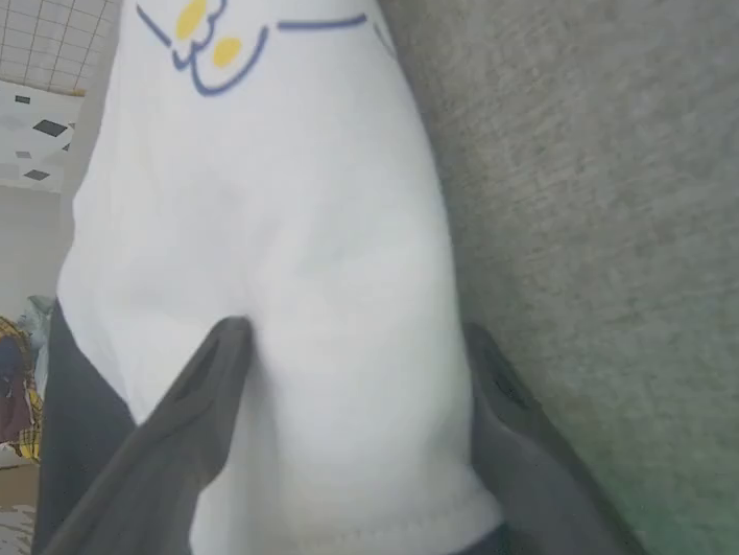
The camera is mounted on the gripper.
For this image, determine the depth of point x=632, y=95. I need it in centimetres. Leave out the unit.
7.5
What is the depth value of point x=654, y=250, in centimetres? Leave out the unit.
7.4
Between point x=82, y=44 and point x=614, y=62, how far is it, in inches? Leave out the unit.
48.9
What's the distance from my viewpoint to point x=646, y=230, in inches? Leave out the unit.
2.9
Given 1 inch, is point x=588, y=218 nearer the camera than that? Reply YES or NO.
NO
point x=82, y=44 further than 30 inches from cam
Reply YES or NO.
YES
